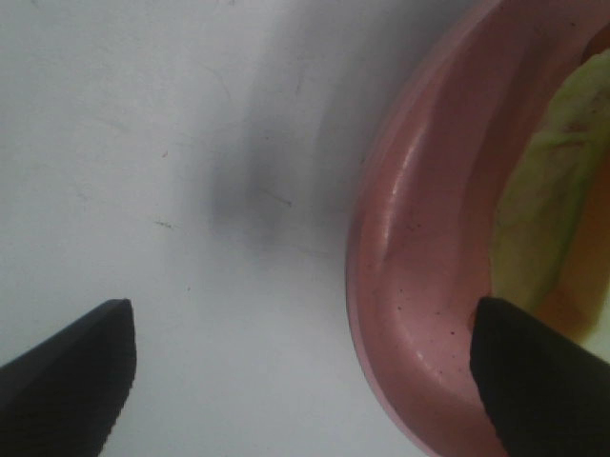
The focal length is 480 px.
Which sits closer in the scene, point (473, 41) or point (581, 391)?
point (581, 391)

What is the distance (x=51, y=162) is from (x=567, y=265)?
0.168 m

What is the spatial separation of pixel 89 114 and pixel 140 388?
0.108 meters

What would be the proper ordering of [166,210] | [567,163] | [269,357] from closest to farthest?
[567,163], [166,210], [269,357]

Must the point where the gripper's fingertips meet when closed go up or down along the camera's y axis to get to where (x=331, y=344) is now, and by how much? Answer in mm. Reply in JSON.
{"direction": "down", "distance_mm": 22}

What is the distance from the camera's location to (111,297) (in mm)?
178

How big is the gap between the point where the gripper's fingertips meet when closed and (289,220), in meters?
0.060

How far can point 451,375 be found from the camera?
0.197m

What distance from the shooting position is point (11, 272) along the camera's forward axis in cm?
17.2

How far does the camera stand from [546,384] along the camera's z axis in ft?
0.297

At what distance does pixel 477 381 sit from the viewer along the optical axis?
0.389ft

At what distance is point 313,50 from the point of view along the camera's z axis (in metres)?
0.156

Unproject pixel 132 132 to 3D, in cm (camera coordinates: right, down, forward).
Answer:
(-5.8, -2.6, 16.0)

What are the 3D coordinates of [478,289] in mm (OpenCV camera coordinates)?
(67, 31, 186)

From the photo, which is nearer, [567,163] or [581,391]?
[581,391]

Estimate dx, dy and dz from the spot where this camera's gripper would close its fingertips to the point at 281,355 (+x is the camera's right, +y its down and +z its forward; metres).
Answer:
(-0.010, 0.027, 0.070)

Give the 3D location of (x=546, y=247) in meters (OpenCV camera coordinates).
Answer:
(0.076, 0.012, 0.152)

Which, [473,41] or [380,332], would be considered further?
[380,332]

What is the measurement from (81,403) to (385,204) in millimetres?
111

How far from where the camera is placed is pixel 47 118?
0.157 m

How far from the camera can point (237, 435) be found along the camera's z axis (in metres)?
0.201

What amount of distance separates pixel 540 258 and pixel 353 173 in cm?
6.7

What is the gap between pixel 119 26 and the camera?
150 millimetres

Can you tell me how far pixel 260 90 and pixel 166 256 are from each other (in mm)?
69

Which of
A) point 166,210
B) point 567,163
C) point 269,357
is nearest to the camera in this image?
point 567,163

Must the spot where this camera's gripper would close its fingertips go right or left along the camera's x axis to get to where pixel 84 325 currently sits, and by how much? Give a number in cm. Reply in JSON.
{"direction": "left", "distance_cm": 4.6}

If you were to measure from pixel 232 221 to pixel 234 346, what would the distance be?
52 millimetres
